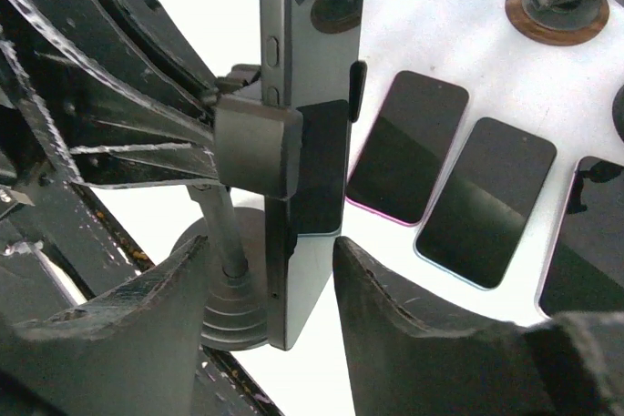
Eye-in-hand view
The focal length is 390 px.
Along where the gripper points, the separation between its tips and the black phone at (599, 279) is 57 mm.
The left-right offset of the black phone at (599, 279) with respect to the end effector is 249 mm right.
